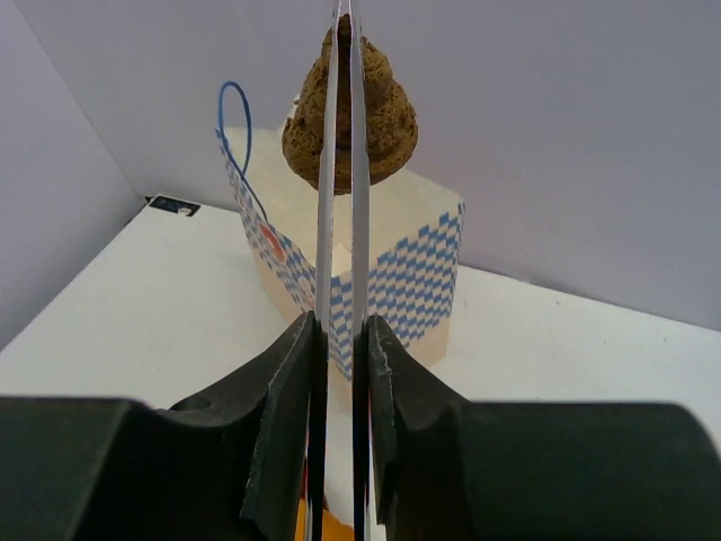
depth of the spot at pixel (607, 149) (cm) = 48.2
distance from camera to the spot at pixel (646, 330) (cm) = 59.9
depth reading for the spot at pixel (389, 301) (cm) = 41.2
